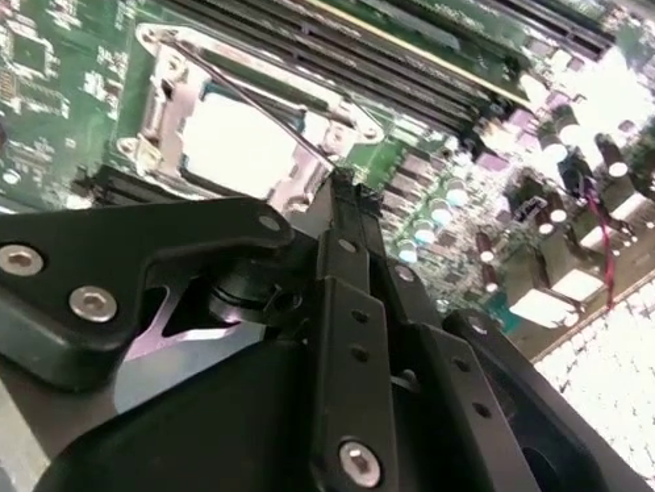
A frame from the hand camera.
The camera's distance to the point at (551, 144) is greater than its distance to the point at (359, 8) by 4 centimetres.
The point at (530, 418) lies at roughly 10 centimetres from the camera.
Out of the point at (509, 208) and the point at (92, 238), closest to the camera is the point at (92, 238).
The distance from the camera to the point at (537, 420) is 10 centimetres.
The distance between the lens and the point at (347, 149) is 22 centimetres.
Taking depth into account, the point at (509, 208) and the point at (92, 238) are 19 centimetres apart.
